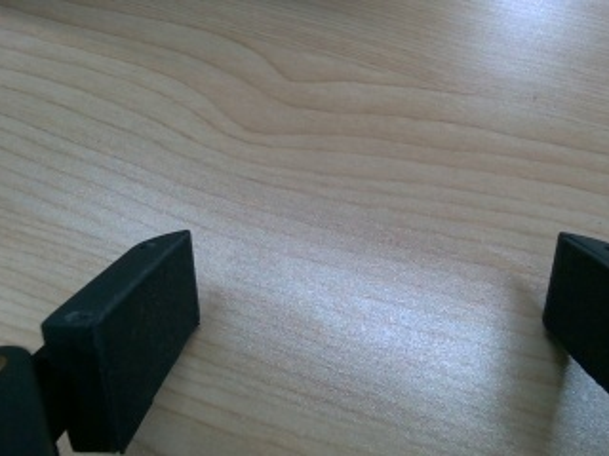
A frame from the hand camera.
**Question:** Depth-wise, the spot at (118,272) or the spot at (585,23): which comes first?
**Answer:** The spot at (118,272)

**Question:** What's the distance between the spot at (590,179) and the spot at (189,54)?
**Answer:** About 16.9cm

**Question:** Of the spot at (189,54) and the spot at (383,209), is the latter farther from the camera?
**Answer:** No

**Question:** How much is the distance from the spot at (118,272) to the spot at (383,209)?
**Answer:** About 9.2cm

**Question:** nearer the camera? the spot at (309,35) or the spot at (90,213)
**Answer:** The spot at (90,213)

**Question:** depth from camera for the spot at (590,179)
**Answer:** About 14.5cm

